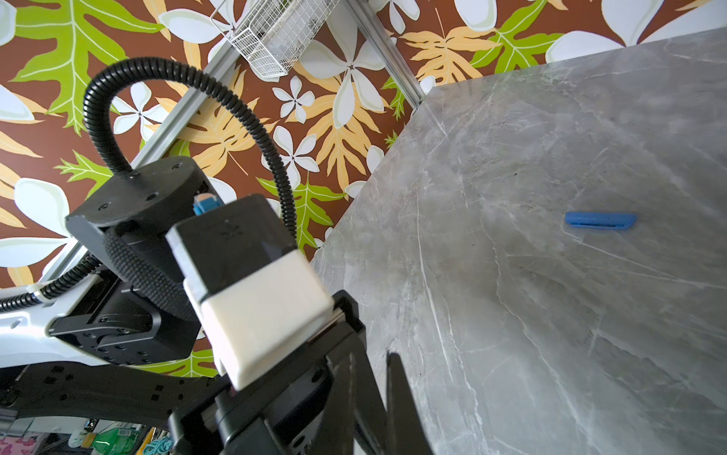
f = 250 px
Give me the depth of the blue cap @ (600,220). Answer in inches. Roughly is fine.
11 in
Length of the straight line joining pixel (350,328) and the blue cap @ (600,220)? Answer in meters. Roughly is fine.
0.31 m
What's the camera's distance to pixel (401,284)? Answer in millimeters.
436 mm
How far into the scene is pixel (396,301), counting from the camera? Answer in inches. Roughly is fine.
17 in
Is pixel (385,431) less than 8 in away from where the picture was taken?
yep
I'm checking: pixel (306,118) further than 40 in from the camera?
nope
